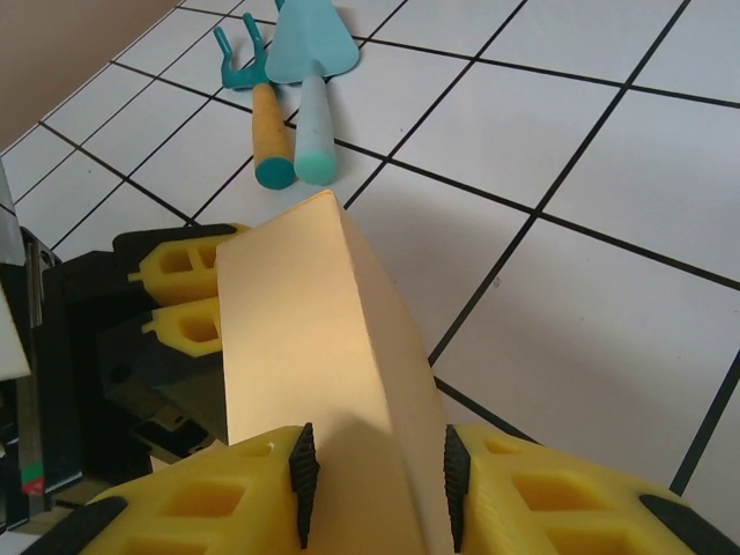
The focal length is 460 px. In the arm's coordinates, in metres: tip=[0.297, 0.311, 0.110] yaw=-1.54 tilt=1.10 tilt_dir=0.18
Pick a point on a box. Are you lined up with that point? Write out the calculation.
Box: at (306, 347)
Where the gripper would land, going straight down: (379, 450)
Offset right in the image: about -0.018 m
Offset up in the image: about 0.027 m
Image right, in the arm's axes = (cos(yaw), sin(yaw)) = (cos(-1.54), sin(-1.54)) = (0.031, -1.000)
Image up, in the arm's axes = (-sin(yaw), cos(yaw)) = (1.000, 0.031)
Move = offset right * image right + offset up * image up = -0.018 * (0.031, -1.000) + 0.027 * (1.000, 0.031) = (0.026, 0.019) m
Goal = tip + move = (0.297, 0.311) + (0.026, 0.019) = (0.323, 0.330) m
Distance to move = sqrt(0.026^2 + 0.019^2) = 0.032 m
Lined up (within 0.02 m)? 0.032 >= 0.02, so no
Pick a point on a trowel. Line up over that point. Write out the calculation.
Trowel: at (310, 69)
Where the gripper would land, going straight down: (379, 450)
Offset right in the image: about -0.071 m
Offset up in the image: about 0.304 m
Image right, in the arm's axes = (cos(yaw), sin(yaw)) = (cos(-1.54), sin(-1.54)) = (0.031, -1.000)
Image up, in the arm's axes = (-sin(yaw), cos(yaw)) = (1.000, 0.031)
Move = offset right * image right + offset up * image up = -0.071 * (0.031, -1.000) + 0.304 * (1.000, 0.031) = (0.302, 0.080) m
Goal = tip + move = (0.297, 0.311) + (0.302, 0.080) = (0.599, 0.391) m
Distance to move = sqrt(0.302^2 + 0.080^2) = 0.312 m
Lined up before the move (within 0.02 m)? 0.312 >= 0.02, so no
